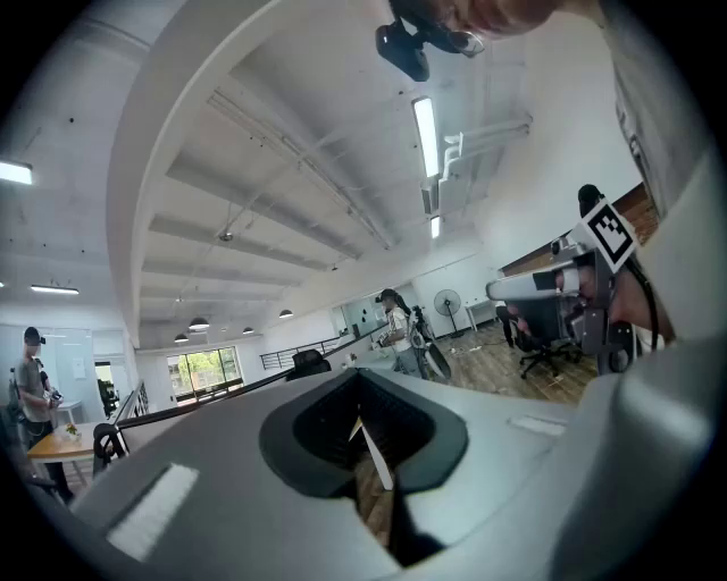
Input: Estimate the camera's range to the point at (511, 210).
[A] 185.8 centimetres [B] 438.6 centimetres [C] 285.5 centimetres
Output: [C] 285.5 centimetres
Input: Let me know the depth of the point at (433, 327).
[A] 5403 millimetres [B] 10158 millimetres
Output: [A] 5403 millimetres
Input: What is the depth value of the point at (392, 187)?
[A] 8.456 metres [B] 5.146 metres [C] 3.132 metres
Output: [C] 3.132 metres
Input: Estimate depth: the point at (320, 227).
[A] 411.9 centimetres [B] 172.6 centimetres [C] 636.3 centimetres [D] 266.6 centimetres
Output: [A] 411.9 centimetres
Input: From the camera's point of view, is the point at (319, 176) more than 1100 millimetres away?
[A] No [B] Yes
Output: [B] Yes
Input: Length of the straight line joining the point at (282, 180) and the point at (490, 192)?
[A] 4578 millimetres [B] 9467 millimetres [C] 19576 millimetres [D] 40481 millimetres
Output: [A] 4578 millimetres
